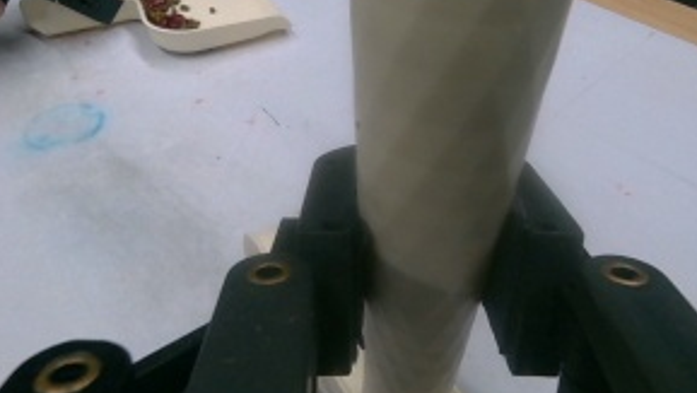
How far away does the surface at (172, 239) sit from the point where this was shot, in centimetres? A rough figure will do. Around 28 centimetres.
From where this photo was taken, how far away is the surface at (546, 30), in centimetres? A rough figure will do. Around 6 centimetres.
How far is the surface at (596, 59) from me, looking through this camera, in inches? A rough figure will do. Around 15 inches.
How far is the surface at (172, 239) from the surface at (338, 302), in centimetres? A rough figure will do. Around 22 centimetres.
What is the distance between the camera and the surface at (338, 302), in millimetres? Around 81 millimetres.
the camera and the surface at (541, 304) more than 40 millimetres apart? Yes.
